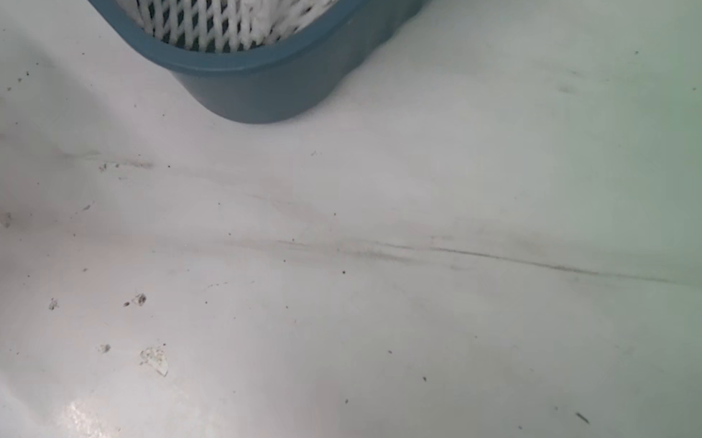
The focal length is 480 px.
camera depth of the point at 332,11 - 0.149 metres
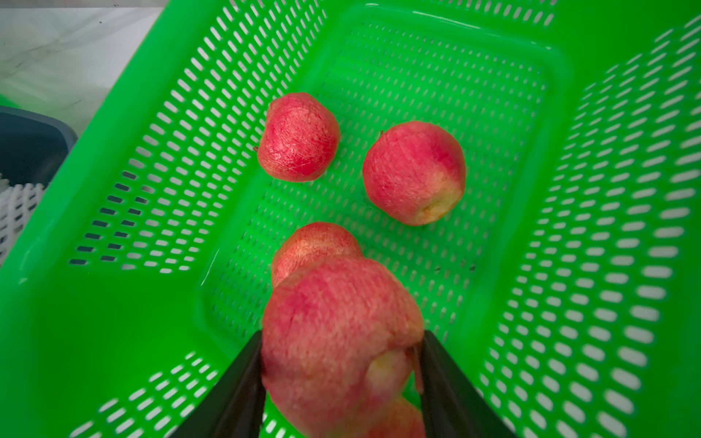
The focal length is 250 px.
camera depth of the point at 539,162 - 0.172 metres
